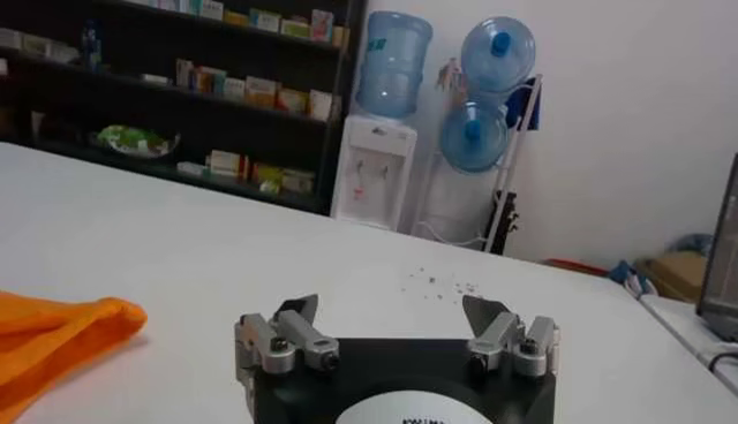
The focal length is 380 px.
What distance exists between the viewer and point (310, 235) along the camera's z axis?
23.52 inches

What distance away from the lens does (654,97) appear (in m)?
1.713

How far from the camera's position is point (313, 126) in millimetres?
1861

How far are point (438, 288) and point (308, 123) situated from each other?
4.949 ft

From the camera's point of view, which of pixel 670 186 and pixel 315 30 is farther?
pixel 670 186

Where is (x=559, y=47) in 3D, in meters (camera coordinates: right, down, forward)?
(0.840, -0.747, 1.690)

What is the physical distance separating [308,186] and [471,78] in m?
0.908

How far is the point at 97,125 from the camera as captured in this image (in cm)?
196.8

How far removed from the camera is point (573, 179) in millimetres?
1866

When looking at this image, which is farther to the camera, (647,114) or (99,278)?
(647,114)

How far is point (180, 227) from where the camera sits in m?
0.539

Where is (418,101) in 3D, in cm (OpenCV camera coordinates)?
(20.5, -51.4, 173.8)

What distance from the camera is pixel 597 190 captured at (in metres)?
1.870

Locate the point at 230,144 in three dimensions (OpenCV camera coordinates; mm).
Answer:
(-742, -357, 1949)

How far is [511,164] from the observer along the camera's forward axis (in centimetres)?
150.0

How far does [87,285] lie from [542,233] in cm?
197.6

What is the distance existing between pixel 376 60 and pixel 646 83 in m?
1.243

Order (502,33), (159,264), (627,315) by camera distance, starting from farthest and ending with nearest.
(502,33) > (627,315) > (159,264)

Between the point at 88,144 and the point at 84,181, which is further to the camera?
the point at 88,144

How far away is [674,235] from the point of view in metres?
1.899

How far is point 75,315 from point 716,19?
7.594 ft

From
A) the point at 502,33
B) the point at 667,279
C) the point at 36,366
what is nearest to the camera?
the point at 36,366

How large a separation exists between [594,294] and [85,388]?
0.644m
